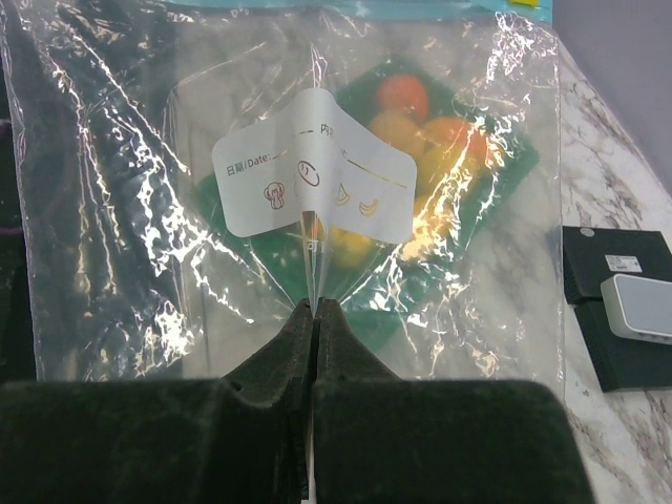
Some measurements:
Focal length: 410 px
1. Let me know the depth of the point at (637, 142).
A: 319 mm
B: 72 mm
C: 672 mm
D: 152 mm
C
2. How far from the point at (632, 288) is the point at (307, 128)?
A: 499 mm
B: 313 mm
A
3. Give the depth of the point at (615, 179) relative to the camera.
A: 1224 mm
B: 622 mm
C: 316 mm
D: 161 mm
B
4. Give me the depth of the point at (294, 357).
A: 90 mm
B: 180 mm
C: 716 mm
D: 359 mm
A
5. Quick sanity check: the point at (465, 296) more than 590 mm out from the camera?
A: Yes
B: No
B
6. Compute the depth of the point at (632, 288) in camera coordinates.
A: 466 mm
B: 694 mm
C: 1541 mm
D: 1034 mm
A
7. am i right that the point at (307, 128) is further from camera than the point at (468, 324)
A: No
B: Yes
A
